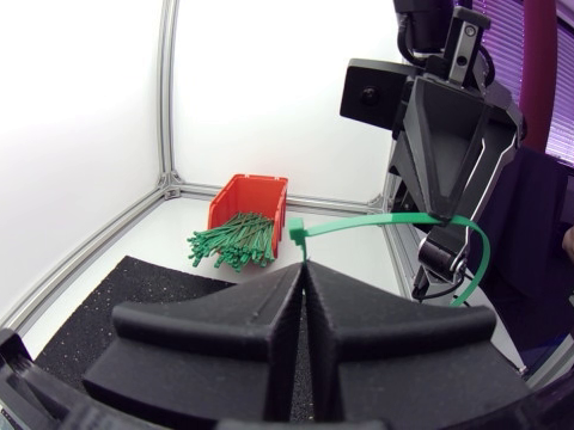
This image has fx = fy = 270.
<question>Say the depth of the spot at (341, 34). In inches, please. A rough figure will do.</question>
<answer>24</answer>
<question>What's the range from the camera to the red box near (249, 196), in inches? A rough figure will do.</question>
<answer>28</answer>
<question>For this image, determine the depth of the spot at (298, 389). In inches, please. A rough figure will do.</question>
<answer>12</answer>
